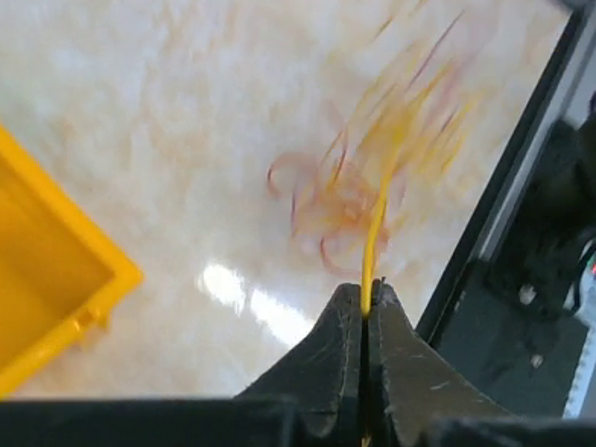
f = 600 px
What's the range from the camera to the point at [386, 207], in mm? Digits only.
449

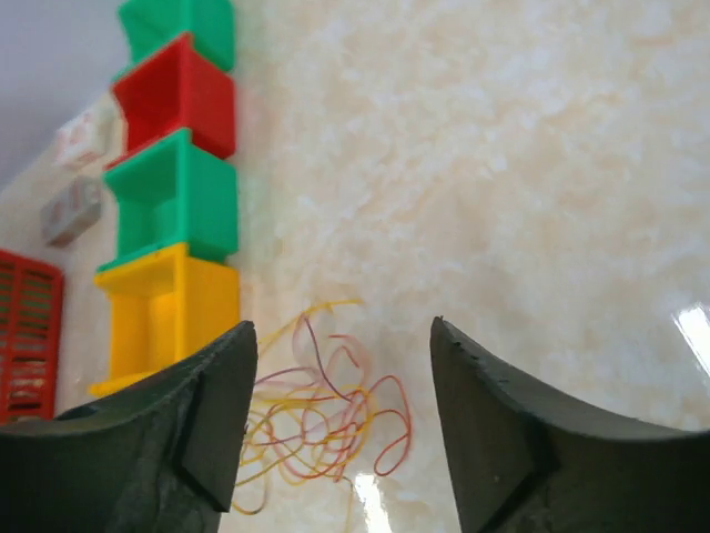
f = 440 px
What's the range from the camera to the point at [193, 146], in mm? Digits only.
457

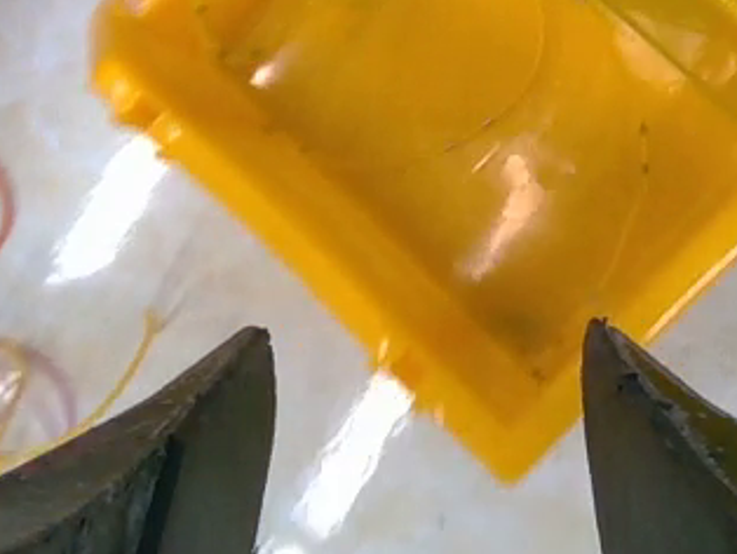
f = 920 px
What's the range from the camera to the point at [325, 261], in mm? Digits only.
215

